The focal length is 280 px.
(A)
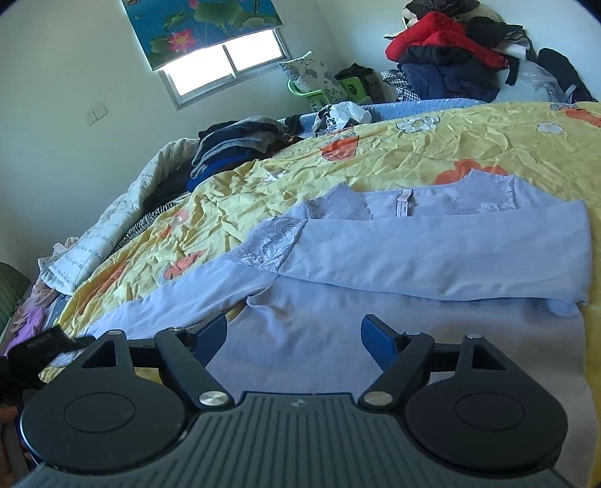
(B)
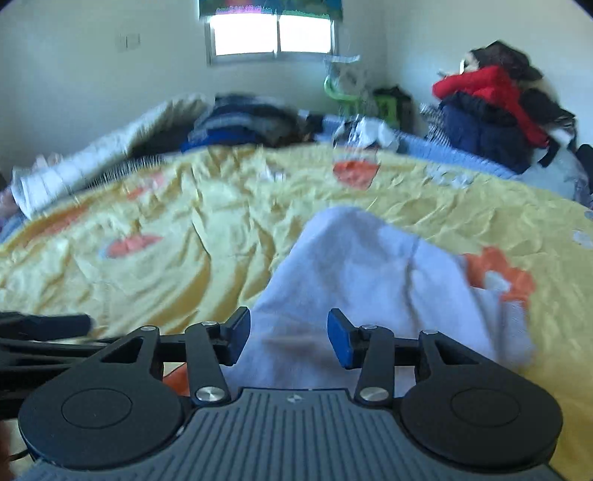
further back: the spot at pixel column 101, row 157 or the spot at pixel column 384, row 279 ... spot at pixel column 101, row 157
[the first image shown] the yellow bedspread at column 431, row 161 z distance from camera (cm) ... 33.6
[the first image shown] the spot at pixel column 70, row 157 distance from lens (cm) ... 140.0
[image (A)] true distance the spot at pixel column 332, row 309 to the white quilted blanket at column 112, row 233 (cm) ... 87.6
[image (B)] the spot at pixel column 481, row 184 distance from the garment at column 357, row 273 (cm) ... 37.2
